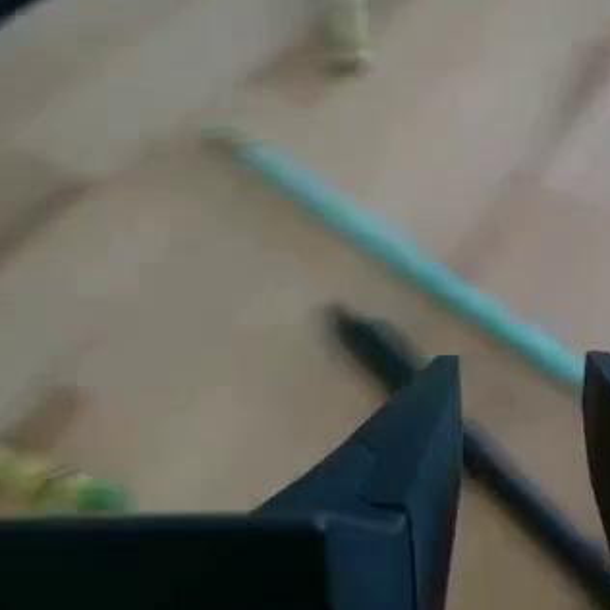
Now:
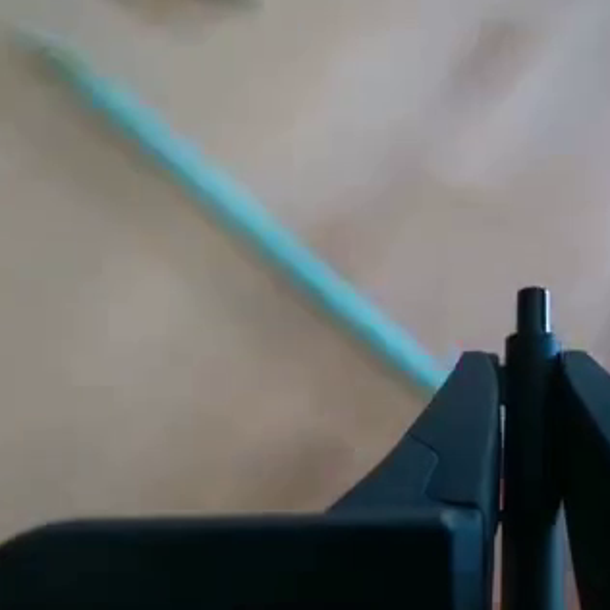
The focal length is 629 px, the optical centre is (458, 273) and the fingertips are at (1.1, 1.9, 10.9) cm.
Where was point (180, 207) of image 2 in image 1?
[330, 240]
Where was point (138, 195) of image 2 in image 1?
[296, 236]
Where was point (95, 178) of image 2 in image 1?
[262, 226]
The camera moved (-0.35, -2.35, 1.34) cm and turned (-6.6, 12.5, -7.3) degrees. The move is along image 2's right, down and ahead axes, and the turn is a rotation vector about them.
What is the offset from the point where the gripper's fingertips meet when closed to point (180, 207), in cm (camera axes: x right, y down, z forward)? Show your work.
In image 1: (330, 240)
Lens distortion: small
Corrected for the turn = (330, 240) rotated by (6.6, -12.5, 7.3) degrees = (186, 135)
Parallax in y = 135 − 207 = -72 px
Pixels from centre = 135 − 273 = -138 px
Depth = (focal length × move down − pixels from centre × move ahead) ÷ parallax = (629 × (-2.35) − (-138) × 1.34) ÷ (-72) = (-1478.15 − (-184.92)) ÷ (-72) = -1293.23 ÷ (-72) = 18.0 cm
Right of the camera = (x − centre x) × depth ÷ focal length = (180 − 458) × 18.0 ÷ 629 = -8.0 cm
Down from the camera = (y − centre y) × depth ÷ focal length = (207 − 273) × 18.0 ÷ 629 = -1.9 cm
From the fingertips = (right, down, depth) − fingertips = (-8.0, -1.9, 18.0) − (1.1, 1.9, 10.9) = (-9.1, -3.8, 7.1) cm
Would the fingertips close on that exact spot? no
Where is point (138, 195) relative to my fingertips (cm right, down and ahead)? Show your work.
In image 1: (296, 236)
Lens distortion: small
Corrected for the turn = (296, 236) rotated by (6.6, -12.5, 7.3) degrees = (146, 124)
Parallax in y = 124 − 195 = -71 px
Pixels from centre = 124 − 273 = -149 px
Depth = (focal length × move down − pixels from centre × move ahead) ÷ parallax = (629 × (-2.35) − (-149) × 1.34) ÷ (-71) = (-1478.15 − (-199.66)) ÷ (-71) = -1278.49 ÷ (-71) = 18.0 cm
Right of the camera = (x − centre x) × depth ÷ focal length = (138 − 458) × 18.0 ÷ 629 = -9.2 cm
Down from the camera = (y − centre y) × depth ÷ focal length = (195 − 273) × 18.0 ÷ 629 = -2.2 cm
From the fingertips = (right, down, depth) − fingertips = (-9.2, -2.2, 18.0) − (1.1, 1.9, 10.9) = (-10.3, -4.1, 7.1) cm
Would the fingertips close on that exact spot? no
